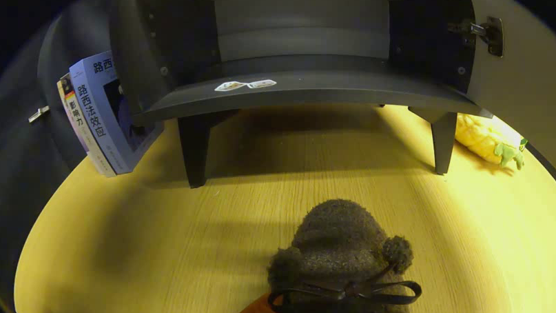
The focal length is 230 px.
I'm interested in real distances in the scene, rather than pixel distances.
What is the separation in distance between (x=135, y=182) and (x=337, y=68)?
0.351 meters

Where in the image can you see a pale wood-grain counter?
(128, 251)

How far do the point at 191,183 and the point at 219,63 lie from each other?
31.1cm

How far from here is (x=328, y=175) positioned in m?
0.277

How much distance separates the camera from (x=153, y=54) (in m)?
0.205

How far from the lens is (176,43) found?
0.253 meters

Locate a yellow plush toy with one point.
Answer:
(489,140)

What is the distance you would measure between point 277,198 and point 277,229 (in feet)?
0.156

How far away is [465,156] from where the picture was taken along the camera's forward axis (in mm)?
290

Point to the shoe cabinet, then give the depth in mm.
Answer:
[300, 37], 421 mm

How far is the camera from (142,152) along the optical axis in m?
0.386

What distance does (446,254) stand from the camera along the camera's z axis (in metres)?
0.154

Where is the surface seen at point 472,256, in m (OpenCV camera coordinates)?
(0.198, 0.105, 0.142)

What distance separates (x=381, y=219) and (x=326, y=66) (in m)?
0.233

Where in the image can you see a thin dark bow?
[350,293]

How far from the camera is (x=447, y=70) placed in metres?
0.225

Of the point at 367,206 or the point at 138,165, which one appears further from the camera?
the point at 138,165

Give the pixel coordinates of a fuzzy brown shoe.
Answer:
[341,251]

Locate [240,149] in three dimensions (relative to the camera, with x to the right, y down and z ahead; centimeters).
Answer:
(-5.8, -1.4, 34.8)

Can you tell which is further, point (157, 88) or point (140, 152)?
point (140, 152)

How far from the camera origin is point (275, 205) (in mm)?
242
